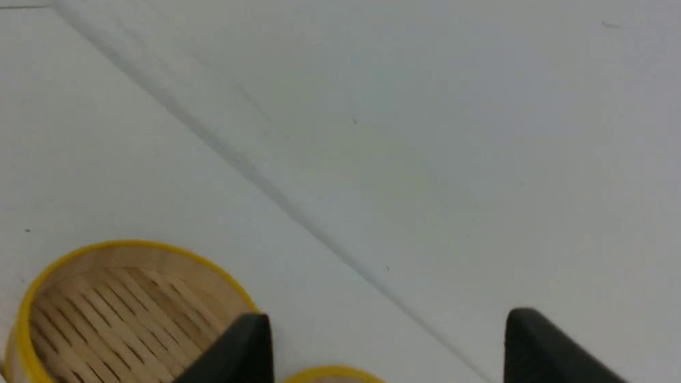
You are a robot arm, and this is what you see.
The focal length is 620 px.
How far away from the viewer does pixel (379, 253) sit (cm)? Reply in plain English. I'd estimate 85.7 cm.
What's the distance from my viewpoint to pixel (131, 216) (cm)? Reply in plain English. It's 77.4 cm away.
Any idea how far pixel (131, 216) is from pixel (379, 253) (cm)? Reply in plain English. Best guess: 32.6 cm.
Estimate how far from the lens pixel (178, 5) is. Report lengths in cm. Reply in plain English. It's about 93.8 cm away.
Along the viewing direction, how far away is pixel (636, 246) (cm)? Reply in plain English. Its depth is about 66.9 cm.
